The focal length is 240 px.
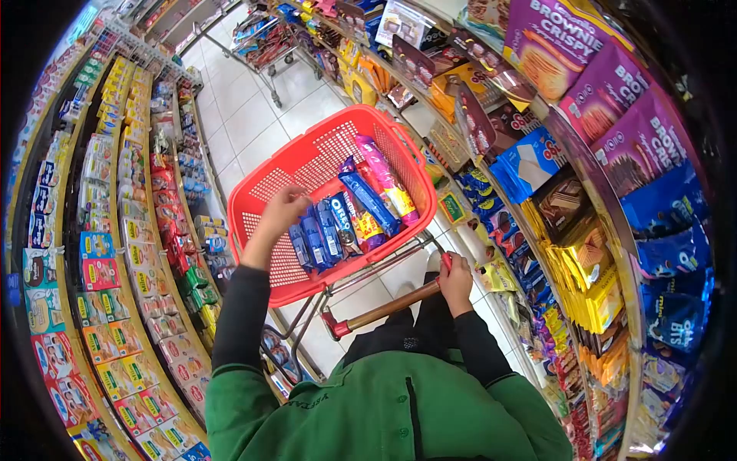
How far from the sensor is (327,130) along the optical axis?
1.473 ft

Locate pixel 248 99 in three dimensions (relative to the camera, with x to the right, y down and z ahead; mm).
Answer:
(-829, -926, 1289)

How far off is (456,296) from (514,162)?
269 mm

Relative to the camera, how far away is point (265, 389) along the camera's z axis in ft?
0.749

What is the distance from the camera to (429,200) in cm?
36.7

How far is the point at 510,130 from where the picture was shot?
1.220ft

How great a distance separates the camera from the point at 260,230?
0.308m

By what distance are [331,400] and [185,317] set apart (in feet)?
2.636

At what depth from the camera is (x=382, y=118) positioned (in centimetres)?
40.0

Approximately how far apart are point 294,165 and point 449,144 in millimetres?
412

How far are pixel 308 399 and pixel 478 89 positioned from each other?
61.6cm

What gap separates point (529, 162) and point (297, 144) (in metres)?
0.445

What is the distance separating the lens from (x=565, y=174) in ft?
1.046

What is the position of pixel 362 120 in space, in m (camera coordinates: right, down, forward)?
(-0.012, -0.237, 0.456)

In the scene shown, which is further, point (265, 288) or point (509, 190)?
point (509, 190)

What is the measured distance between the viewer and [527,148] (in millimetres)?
322

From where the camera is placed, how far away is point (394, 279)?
110.0 centimetres

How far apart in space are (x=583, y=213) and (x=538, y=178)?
136 mm

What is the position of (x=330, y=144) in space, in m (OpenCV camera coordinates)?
(-0.084, -0.197, 0.494)
